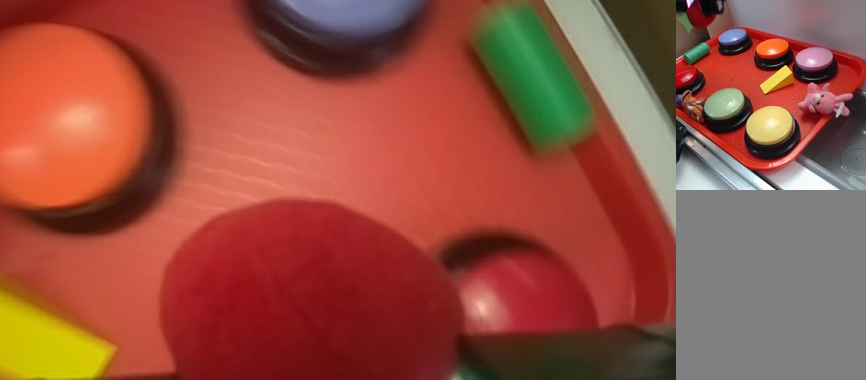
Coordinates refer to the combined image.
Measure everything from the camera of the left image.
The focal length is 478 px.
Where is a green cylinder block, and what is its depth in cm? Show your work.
Location: (534, 74)
Opposite edges: (500, 93), (563, 56)
Span in pixels = sqrt((563 - 500)^2 + (93 - 56)^2) = 73 px
Actual span ≈ 3.2 cm
Distance from the camera = focal length * actual span / span in pixels = 478 * 3.2 / 73 = 21.0 cm
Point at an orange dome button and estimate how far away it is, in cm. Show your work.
Location: (52, 117)
Opposite edges: (49, 23), (49, 215)
Span in pixels = 215 - 23 = 192 px
Actual span ≈ 7.5 cm
Distance from the camera = focal length * actual span / span in pixels = 478 * 7.5 / 192 = 18.7 cm
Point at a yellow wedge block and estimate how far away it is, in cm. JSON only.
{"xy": [15, 336], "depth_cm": 19.3}
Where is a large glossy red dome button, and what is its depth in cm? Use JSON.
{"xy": [522, 289], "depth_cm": 19.2}
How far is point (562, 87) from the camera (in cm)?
20.7
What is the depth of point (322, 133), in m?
0.22
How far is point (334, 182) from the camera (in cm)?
21.7
